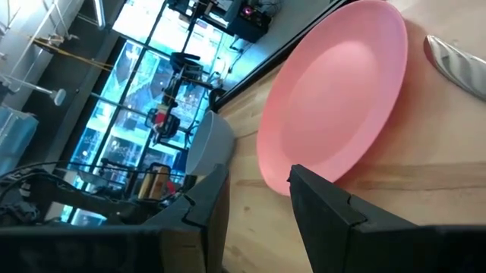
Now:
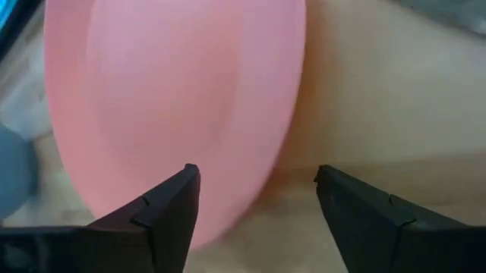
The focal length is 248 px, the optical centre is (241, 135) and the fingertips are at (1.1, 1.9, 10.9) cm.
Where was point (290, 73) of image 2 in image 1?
[387, 110]
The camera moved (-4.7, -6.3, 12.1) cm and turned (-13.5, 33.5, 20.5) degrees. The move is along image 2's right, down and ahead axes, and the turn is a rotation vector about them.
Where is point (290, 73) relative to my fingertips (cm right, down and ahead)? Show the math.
In image 1: (387, 110)
Lens distortion: small
Without the rotation = (387, 110) rotated by (13.5, -33.5, -20.5) degrees = (207, 33)
Shift in x = 207 - 290 = -83 px
Pixels from centre = 207 - 241 = -34 px
Depth = (focal length × move right - pixels from centre × move ahead) / shift = (248 × (-4.7) - (-34) × 12.1) / (-83) = (-1165.6 - (-411.4)) / (-83) = -754.2 / (-83) = 9.1 cm
Right of the camera = (x - centre x) × depth / focal length = (290 - 241) × 9.1 / 248 = 1.8 cm
Down from the camera = (y - centre y) × depth / focal length = (73 - 135) × 9.1 / 248 = -2.3 cm
Offset = (right, down, depth) - fingertips = (1.8, -2.3, 9.1) - (1.1, 1.9, 10.9) = (0.7, -4.2, -1.8) cm
Between the fingers? no
